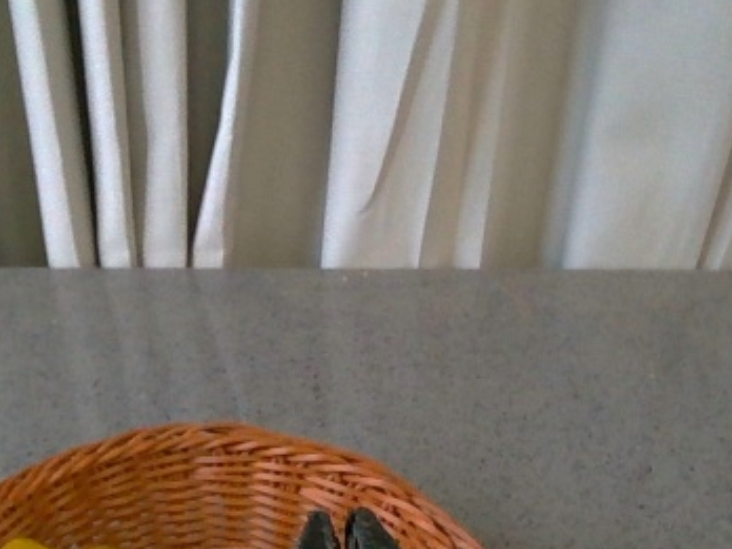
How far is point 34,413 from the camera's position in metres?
0.480

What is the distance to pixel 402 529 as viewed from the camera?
338 millimetres

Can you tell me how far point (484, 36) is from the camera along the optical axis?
1.868 ft

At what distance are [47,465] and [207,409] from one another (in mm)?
151

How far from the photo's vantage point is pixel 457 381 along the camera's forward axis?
0.530m

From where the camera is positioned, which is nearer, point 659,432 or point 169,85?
point 659,432

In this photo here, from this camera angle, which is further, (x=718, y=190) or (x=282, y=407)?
(x=718, y=190)

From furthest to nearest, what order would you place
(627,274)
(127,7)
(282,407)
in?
(627,274), (127,7), (282,407)

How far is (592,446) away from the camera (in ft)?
1.581

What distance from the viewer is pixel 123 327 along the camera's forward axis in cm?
56.5

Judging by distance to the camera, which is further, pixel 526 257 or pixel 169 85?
pixel 526 257

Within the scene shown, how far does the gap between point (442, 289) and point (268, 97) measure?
188 millimetres

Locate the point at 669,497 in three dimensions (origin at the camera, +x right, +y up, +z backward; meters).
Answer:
(0.159, -0.118, -0.450)

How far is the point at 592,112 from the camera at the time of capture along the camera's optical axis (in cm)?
61.6

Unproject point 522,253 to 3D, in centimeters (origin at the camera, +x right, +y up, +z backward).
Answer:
(12.2, 1.5, -68.2)

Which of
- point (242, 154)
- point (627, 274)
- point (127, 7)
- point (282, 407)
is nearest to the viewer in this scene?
point (282, 407)

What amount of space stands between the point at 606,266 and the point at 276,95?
0.935 ft

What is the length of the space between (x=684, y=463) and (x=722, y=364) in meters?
0.115

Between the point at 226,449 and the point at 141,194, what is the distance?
304 millimetres

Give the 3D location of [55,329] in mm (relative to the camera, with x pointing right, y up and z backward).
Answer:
(-214, -37, -558)

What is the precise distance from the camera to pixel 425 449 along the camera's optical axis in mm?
470

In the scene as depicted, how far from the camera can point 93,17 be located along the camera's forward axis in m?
0.543

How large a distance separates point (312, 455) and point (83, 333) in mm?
265
